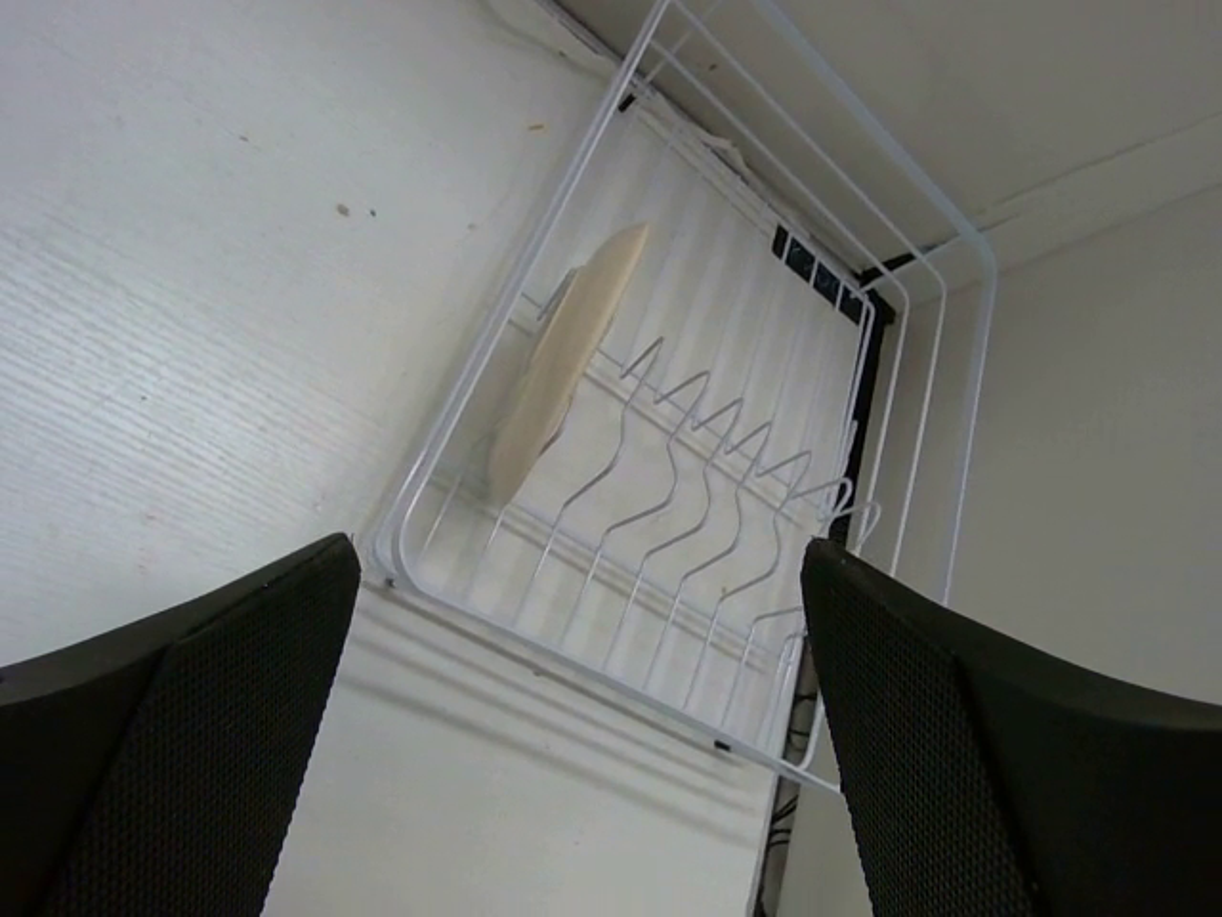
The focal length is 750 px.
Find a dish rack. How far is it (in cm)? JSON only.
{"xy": [642, 558], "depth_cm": 46.1}
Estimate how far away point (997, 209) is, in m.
0.560
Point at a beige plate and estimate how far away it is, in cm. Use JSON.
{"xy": [569, 339], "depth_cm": 29.5}
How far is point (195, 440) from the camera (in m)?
0.335
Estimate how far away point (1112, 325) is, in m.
0.506
